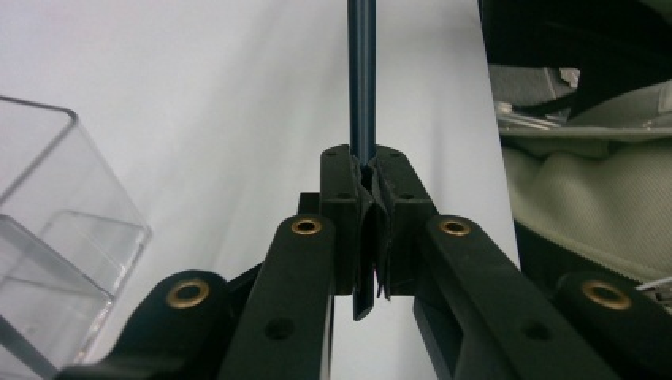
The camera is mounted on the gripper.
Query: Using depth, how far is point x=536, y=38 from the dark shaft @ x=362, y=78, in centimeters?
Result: The distance is about 39.2 cm.
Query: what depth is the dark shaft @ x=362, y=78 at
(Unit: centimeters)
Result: Looks like 9.3 cm.
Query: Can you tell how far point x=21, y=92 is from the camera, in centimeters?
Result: The camera is 24.9 cm from point x=21, y=92.
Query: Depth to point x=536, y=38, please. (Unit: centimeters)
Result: It's roughly 38.5 cm from the lens.
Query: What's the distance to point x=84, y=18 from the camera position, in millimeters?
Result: The camera is 312 mm from point x=84, y=18.
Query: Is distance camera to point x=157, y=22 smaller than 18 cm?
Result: no
